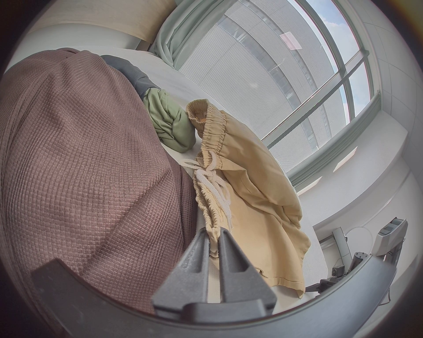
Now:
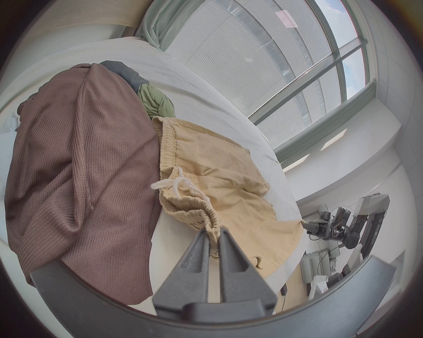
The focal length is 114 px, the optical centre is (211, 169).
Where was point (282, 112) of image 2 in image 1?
[292, 136]
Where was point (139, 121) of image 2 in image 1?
[140, 139]
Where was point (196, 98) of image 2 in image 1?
hidden
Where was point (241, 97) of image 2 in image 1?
[251, 122]
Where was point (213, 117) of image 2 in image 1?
hidden
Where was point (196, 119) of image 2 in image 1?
hidden
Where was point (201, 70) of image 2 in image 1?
[211, 95]
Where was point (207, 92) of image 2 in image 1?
hidden
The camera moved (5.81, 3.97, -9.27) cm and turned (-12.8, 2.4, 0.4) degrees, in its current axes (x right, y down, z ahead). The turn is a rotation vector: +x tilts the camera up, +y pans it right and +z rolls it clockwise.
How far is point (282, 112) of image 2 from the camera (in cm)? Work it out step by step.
In image 1: (292, 136)
Lens distortion: too large to triangulate
Estimated depth: about 129.2 cm
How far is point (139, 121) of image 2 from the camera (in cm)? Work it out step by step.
In image 1: (140, 139)
Lens distortion: too large to triangulate
Estimated depth: about 17.8 cm
